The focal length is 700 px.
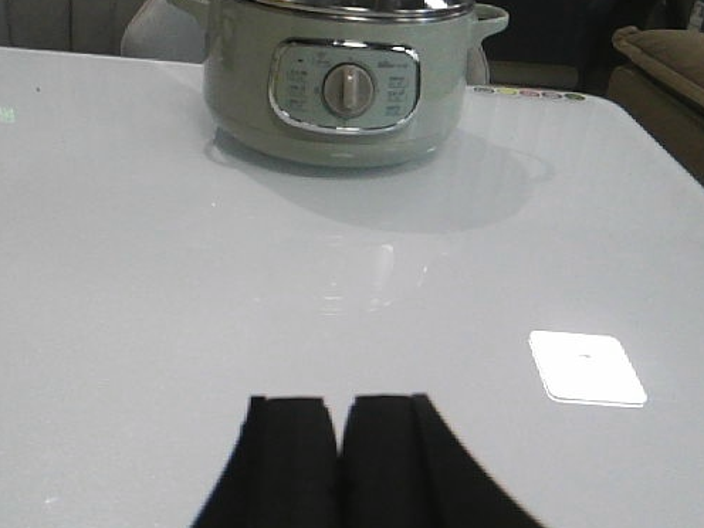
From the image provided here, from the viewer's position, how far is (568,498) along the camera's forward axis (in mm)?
338

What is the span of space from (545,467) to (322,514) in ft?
0.950

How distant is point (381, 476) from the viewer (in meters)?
0.097

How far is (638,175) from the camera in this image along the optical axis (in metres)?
0.690

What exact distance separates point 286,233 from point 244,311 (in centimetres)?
10.5

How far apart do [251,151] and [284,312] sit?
25.6 cm

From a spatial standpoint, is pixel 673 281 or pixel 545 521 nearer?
pixel 545 521

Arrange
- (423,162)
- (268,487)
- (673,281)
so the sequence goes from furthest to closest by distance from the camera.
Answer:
(423,162)
(673,281)
(268,487)

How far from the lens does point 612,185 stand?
0.664 meters

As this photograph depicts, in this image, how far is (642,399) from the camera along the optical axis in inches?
15.89

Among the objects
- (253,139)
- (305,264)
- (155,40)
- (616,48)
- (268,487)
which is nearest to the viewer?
(268,487)

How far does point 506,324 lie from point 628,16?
196.9cm

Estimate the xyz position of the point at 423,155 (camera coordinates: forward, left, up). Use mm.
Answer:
(676, -69, 105)

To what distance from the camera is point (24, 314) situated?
41.1cm

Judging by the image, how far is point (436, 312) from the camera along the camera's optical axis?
45.1 cm

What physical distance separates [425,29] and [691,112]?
1.013 meters

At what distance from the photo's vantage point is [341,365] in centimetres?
39.7

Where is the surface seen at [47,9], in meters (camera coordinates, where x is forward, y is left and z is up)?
(1.408, 0.617, 0.516)

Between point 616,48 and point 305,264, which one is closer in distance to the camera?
point 305,264

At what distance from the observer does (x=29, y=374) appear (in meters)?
0.370

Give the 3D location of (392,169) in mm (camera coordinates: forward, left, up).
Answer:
(643, -37, 87)

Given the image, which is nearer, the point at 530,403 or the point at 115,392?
the point at 115,392

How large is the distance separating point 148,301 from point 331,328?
116mm
